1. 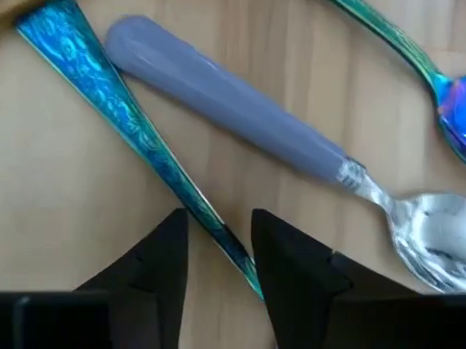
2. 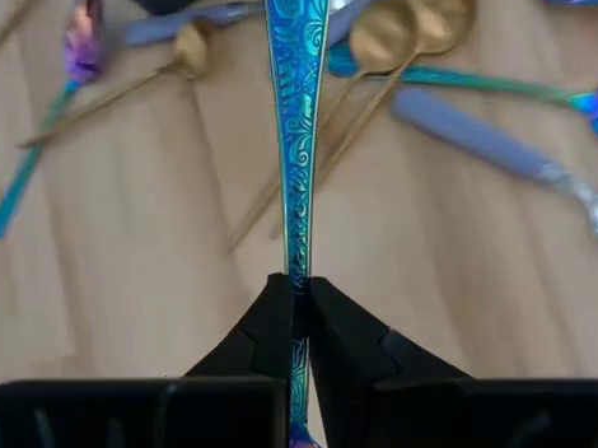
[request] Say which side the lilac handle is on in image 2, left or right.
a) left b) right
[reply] b)
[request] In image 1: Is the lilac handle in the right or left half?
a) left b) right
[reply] a)
